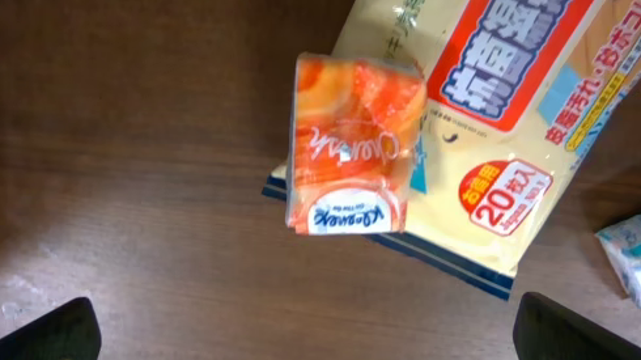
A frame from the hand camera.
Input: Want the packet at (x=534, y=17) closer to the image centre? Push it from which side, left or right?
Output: right
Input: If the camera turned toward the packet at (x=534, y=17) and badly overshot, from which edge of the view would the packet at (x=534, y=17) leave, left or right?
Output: left
